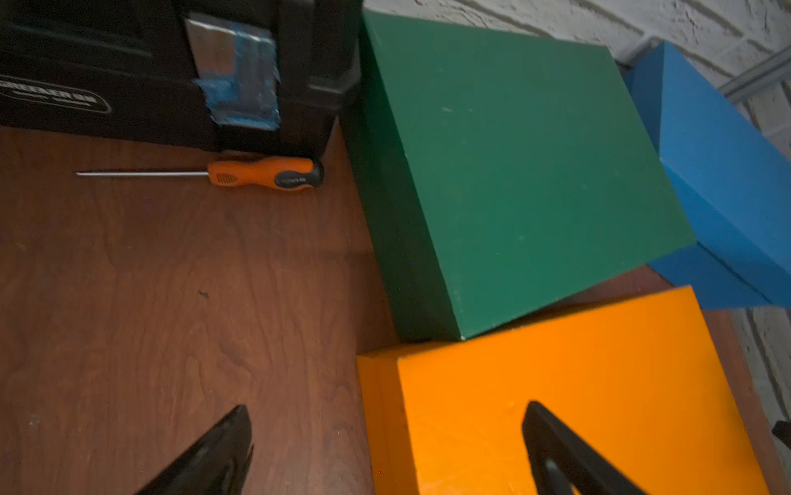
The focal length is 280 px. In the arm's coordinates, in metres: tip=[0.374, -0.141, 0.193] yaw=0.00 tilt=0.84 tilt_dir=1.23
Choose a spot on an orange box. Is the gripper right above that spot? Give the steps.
Orange box: pixel (557, 386)
Going straight down, the gripper lands at: (323, 367)
Error right in the image ≈ 0.156 m
Error up in the image ≈ -0.009 m
Image right, in the arm's axes = (cos(yaw), sin(yaw)) = (cos(0.00), sin(0.00)) = (1.000, 0.000)
Image up, in the arm's axes = (-sin(yaw), cos(yaw)) = (0.000, 1.000)
Move = error right × image right + error up × image up = 0.156 × (1.000, 0.000) + (-0.009) × (0.000, 1.000) = (0.156, -0.009) m
Goal = tip + move = (0.374, -0.141) + (0.156, -0.009) = (0.530, -0.150) m
Distance to move = √(0.156² + (-0.009)²) = 0.156 m
Lined up (within 0.02 m)? 0.156 ≥ 0.02, so no
